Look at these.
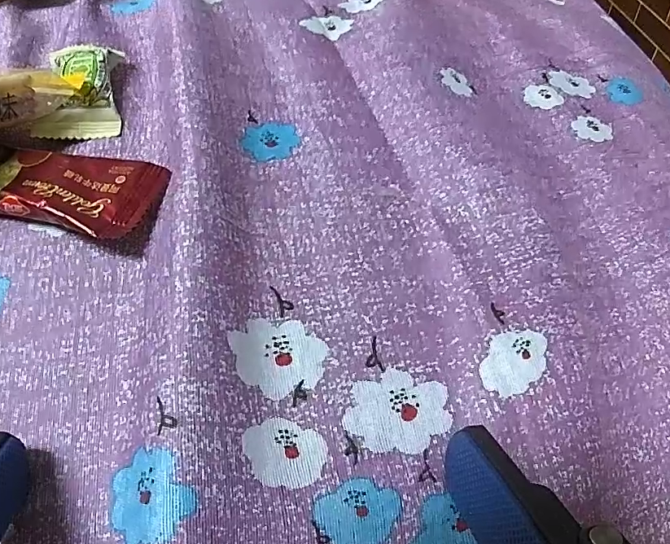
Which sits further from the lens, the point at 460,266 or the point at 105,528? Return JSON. {"answer": "point at 460,266"}
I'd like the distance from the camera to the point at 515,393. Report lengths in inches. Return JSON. {"answer_in": 4.8}
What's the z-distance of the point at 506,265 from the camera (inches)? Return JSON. {"answer_in": 5.7}
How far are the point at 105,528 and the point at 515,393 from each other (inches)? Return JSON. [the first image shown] {"answer_in": 4.1}
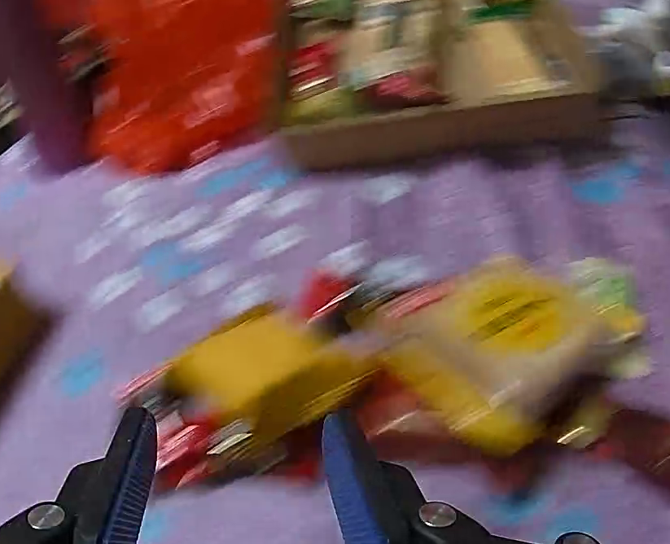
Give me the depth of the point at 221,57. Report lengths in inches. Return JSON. {"answer_in": 12.8}
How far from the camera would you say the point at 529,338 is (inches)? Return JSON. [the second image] {"answer_in": 6.6}
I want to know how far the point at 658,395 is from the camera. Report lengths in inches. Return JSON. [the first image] {"answer_in": 4.9}
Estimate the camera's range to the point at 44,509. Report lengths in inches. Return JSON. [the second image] {"answer_in": 2.6}
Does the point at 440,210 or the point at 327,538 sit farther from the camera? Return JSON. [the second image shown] {"answer": "point at 440,210"}
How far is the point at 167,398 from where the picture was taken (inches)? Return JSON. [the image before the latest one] {"answer_in": 3.9}
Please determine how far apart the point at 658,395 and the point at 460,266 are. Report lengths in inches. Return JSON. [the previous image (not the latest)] {"answer_in": 2.9}
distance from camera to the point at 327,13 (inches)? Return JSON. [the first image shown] {"answer_in": 9.1}
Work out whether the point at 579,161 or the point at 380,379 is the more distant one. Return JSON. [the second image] {"answer": "point at 579,161"}
